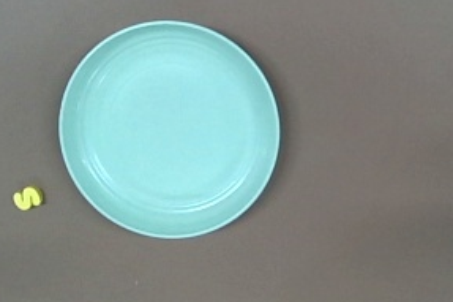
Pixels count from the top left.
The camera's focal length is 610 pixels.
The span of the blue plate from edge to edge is one hundred ninety-six millimetres.
